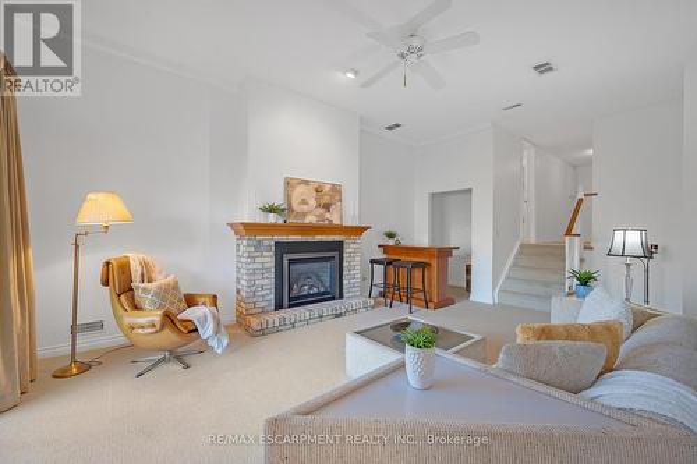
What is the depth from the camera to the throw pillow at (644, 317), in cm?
195.9
